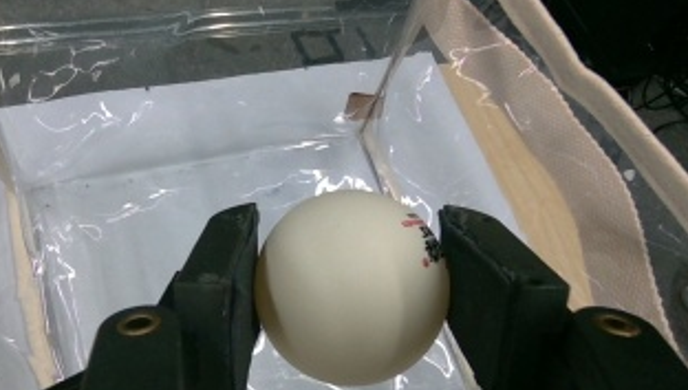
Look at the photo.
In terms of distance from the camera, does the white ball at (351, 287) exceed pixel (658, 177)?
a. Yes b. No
b
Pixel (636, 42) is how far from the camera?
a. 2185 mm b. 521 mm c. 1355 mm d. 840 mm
c
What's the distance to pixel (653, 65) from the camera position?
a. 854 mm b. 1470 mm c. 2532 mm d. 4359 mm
b
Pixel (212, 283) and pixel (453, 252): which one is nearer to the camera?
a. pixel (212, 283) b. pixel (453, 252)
a
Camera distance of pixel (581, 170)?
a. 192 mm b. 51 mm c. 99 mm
a
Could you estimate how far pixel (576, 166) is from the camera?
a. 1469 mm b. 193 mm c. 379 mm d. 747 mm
b
